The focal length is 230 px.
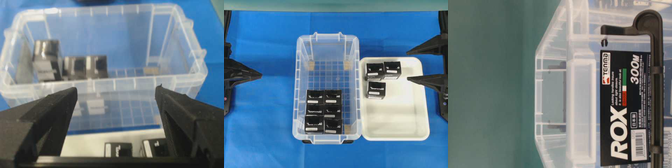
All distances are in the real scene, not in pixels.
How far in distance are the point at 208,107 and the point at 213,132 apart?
0.024 metres

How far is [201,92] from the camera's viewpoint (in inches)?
19.72

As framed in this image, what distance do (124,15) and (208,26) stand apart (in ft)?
0.993

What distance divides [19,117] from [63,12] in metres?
0.385

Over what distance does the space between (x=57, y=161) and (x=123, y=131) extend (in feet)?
1.287

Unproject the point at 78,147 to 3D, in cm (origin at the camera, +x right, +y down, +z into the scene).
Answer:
(-6.0, 11.0, 41.8)

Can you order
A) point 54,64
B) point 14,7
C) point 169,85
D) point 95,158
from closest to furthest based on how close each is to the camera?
point 95,158, point 169,85, point 54,64, point 14,7

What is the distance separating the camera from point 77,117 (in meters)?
0.423

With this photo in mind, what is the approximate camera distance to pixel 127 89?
0.333 meters

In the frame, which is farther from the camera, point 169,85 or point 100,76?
point 100,76

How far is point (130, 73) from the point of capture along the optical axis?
540 millimetres

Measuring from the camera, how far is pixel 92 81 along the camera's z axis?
32.7cm

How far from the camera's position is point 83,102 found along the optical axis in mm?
381

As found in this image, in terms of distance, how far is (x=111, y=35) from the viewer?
0.480 metres

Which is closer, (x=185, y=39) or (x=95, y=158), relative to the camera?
(x=95, y=158)

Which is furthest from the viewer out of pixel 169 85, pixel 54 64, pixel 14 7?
pixel 14 7

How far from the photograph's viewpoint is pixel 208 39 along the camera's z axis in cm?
59.9

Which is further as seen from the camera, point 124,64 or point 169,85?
point 124,64

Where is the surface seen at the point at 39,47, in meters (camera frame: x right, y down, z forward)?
(-0.140, -0.078, 0.448)

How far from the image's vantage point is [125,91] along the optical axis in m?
0.356

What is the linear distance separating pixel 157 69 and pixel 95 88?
25.2 cm

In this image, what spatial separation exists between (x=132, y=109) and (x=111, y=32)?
6.72 inches

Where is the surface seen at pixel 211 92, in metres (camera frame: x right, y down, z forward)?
(0.221, 0.011, 0.500)
